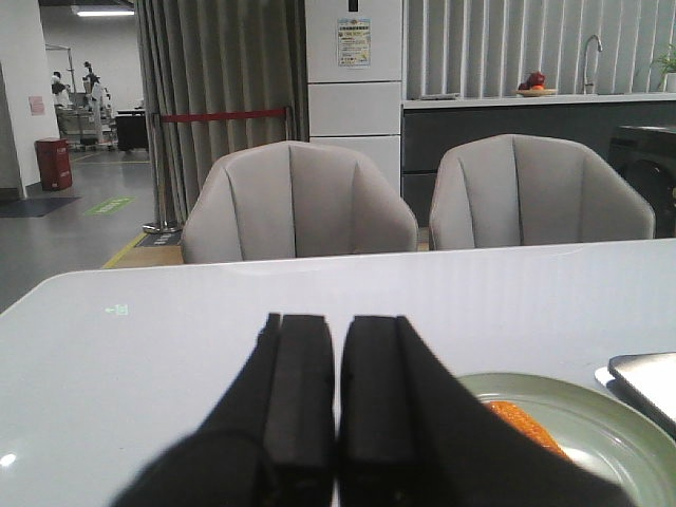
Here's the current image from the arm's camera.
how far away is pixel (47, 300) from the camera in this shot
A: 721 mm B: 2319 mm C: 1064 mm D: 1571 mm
A: 721 mm
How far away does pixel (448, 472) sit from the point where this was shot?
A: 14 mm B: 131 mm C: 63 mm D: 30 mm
C: 63 mm
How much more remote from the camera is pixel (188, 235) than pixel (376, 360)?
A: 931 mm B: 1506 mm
A: 931 mm
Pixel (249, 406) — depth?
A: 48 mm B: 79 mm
B: 79 mm
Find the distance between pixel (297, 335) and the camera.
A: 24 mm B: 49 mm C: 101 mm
C: 101 mm
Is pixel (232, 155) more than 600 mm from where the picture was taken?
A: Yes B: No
A: Yes
